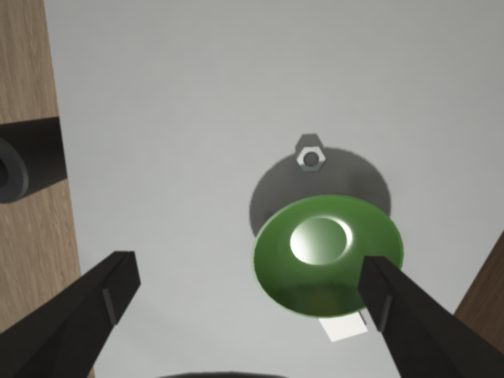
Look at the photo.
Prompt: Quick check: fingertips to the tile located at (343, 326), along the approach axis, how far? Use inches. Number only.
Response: 6.9

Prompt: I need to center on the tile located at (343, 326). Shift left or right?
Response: right

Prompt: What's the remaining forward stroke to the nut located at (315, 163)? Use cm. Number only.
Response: 18.0

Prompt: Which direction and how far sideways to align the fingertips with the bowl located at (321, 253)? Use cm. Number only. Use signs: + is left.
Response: -8.5

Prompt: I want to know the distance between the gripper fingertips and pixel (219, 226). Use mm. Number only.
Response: 218

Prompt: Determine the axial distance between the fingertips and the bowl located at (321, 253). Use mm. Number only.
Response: 182

